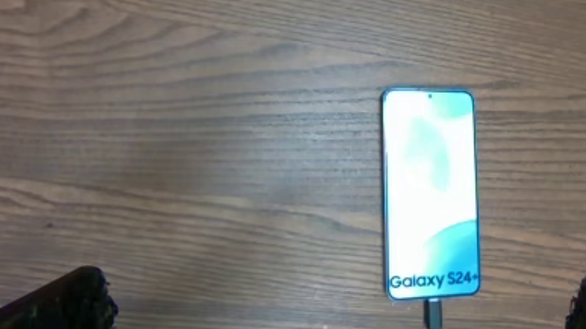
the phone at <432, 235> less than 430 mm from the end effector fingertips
yes
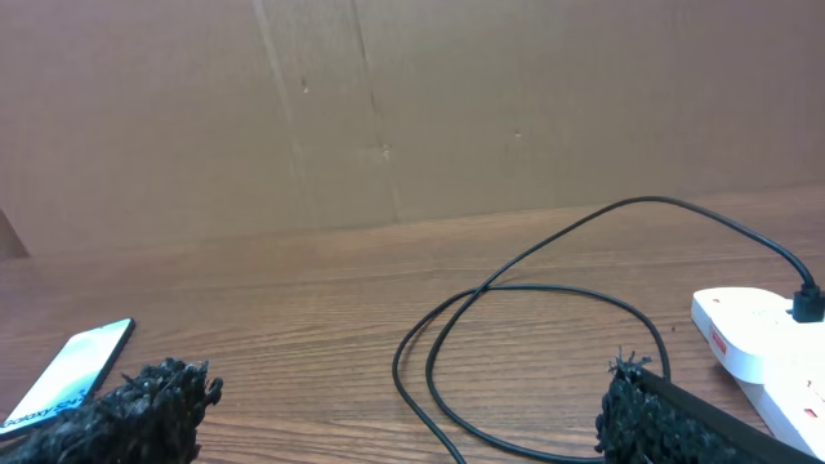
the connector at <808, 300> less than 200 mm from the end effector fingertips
no
